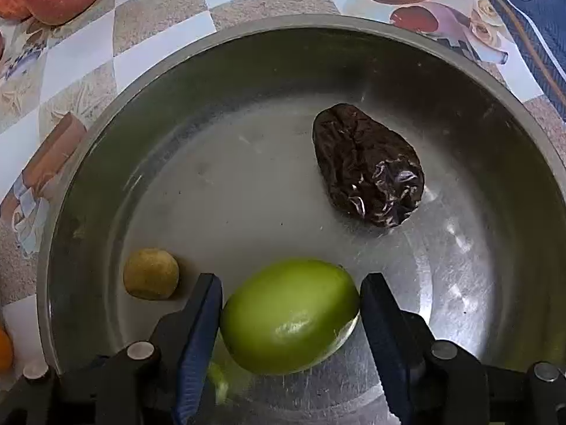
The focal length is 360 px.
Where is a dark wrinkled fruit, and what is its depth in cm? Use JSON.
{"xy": [372, 172], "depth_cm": 12.3}
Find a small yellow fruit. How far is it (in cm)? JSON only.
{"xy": [150, 270], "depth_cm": 14.0}
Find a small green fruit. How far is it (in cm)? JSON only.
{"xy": [294, 313], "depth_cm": 10.3}
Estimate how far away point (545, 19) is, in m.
0.158
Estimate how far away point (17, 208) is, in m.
0.185
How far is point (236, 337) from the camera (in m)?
0.104
